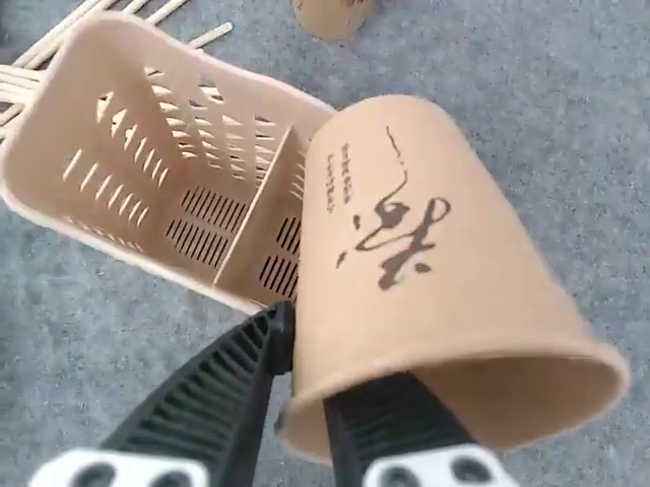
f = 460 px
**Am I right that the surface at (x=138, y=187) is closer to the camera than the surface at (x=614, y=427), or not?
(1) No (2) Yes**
2

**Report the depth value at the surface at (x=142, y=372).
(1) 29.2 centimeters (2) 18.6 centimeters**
1

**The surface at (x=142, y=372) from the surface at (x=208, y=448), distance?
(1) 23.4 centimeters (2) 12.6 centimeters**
1

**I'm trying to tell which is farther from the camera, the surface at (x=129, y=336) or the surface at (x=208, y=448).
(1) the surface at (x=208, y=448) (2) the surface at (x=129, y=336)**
2

